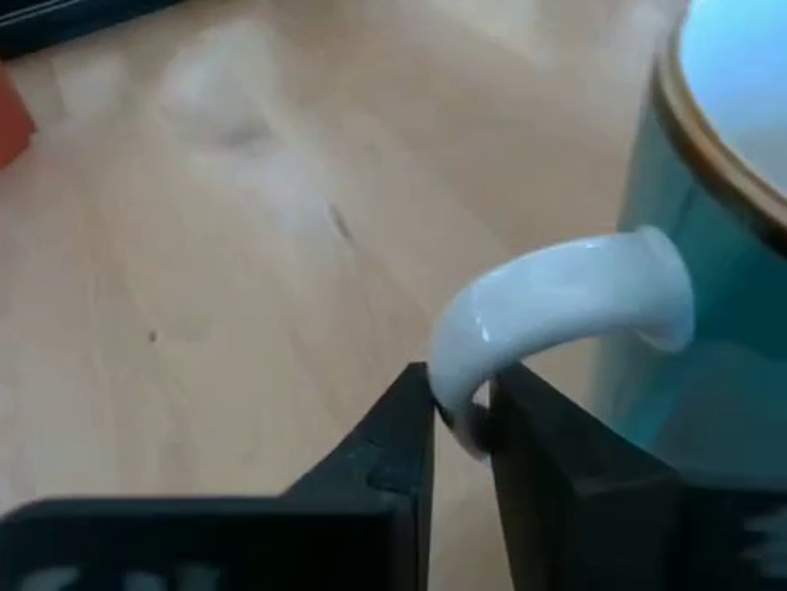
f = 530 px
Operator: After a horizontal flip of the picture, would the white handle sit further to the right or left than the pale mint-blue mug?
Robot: right
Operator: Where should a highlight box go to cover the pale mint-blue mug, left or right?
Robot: right
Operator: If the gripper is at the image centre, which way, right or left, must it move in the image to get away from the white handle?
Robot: left
